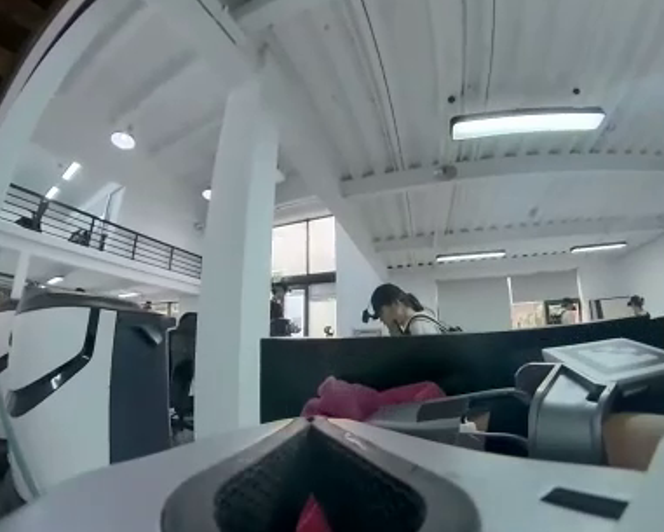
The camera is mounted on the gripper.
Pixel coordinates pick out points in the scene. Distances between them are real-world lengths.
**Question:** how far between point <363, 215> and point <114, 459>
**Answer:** Estimated: 3.64 meters.

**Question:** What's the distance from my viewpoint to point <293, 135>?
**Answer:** 1.84 meters from the camera.

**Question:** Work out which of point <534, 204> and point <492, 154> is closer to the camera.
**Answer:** Closer: point <492, 154>

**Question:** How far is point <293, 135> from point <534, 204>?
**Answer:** Somewhere around 3.39 meters.

